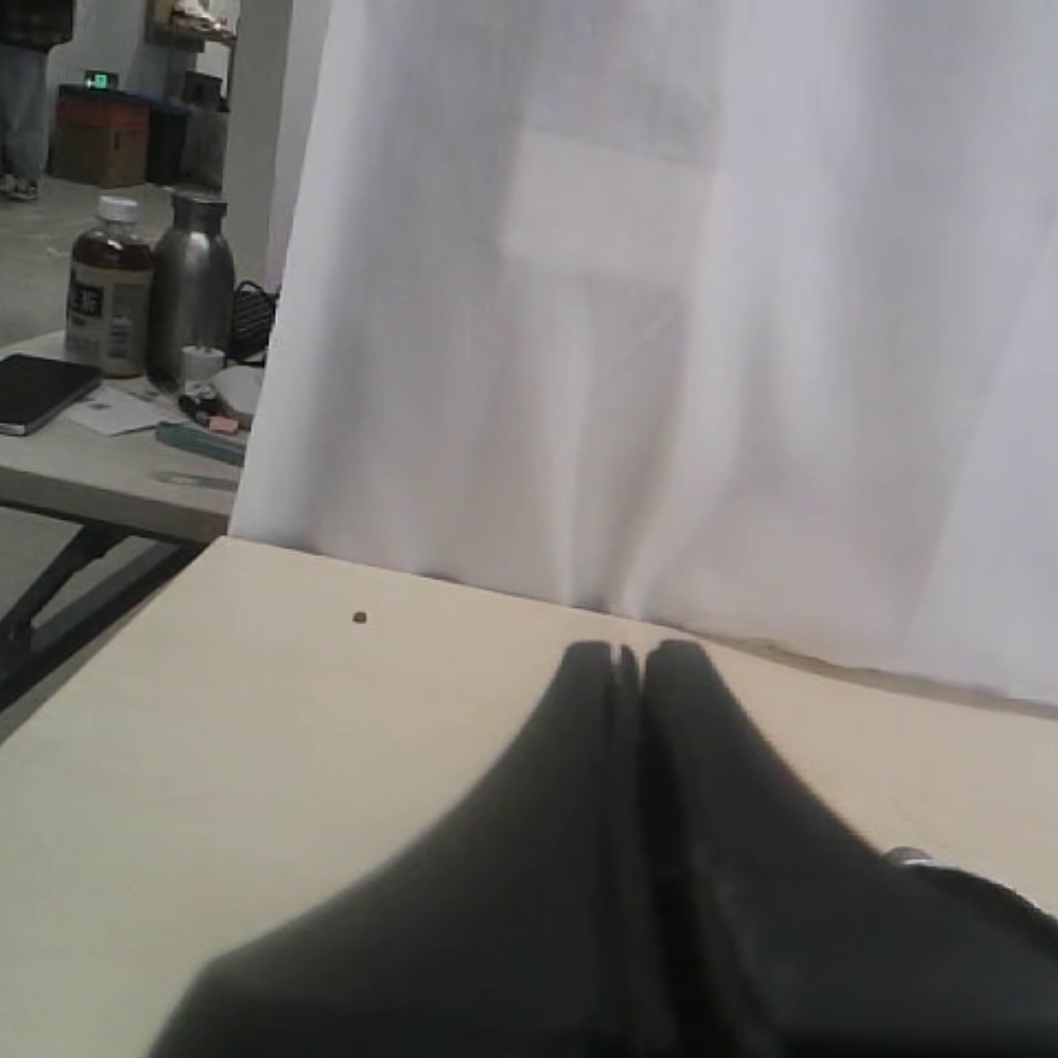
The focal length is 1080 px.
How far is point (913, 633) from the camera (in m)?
0.729
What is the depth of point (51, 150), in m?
4.846
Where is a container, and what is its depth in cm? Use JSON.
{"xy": [111, 263], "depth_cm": 101.7}
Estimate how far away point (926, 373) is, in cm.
68.3
